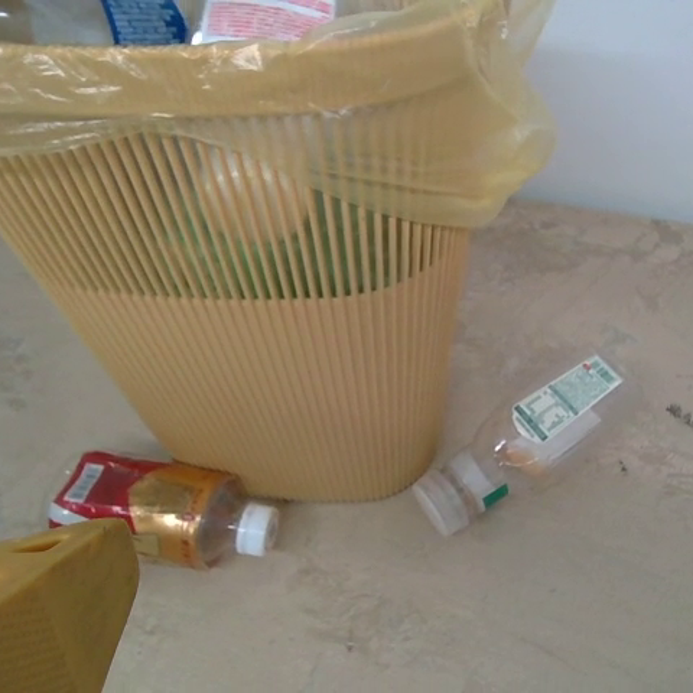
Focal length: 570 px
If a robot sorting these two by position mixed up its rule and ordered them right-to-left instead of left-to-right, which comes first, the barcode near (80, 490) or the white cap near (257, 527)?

the white cap

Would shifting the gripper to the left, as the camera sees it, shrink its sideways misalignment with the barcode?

yes

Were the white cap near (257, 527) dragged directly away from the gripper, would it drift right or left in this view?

left

